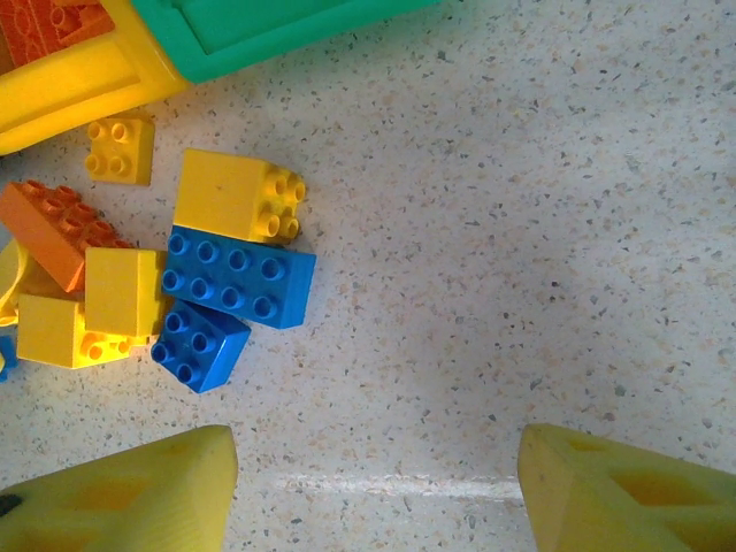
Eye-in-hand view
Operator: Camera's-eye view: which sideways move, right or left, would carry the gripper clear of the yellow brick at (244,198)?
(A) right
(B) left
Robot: (A)
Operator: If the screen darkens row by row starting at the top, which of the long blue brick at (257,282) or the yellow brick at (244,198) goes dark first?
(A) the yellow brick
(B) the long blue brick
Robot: (A)
